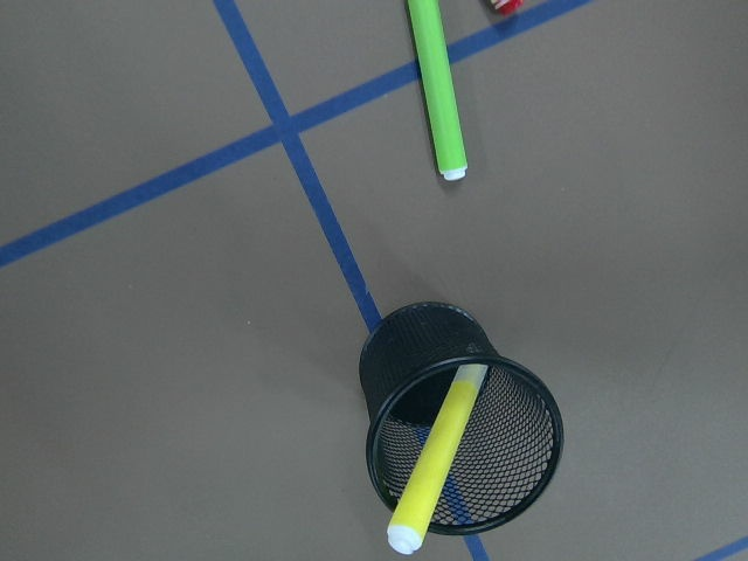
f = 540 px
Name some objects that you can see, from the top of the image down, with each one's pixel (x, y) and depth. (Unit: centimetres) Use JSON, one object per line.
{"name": "green marker", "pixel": [431, 50], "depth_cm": 28.2}
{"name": "black mesh pen holder", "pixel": [508, 451], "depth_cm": 28.2}
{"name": "yellow marker", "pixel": [407, 530], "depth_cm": 22.6}

